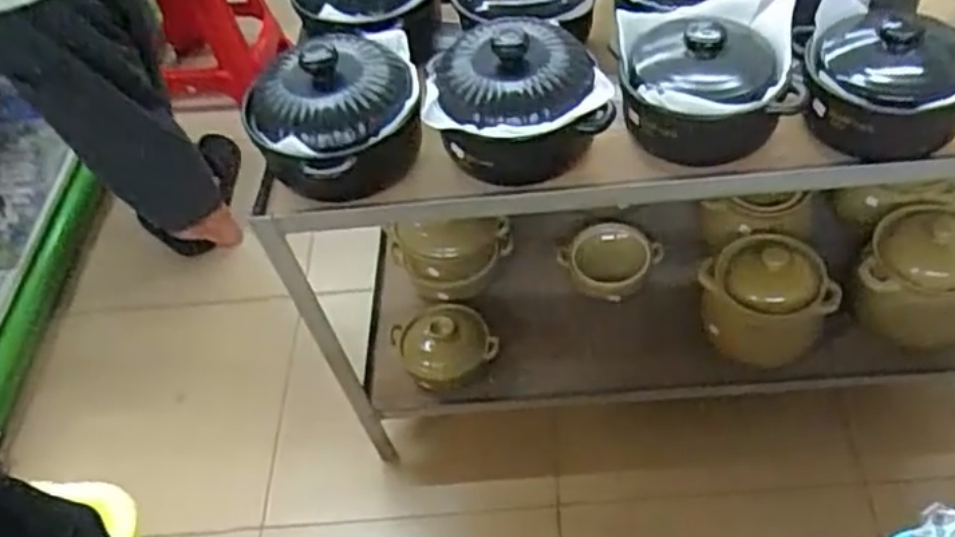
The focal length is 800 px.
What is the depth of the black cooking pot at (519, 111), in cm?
107.8
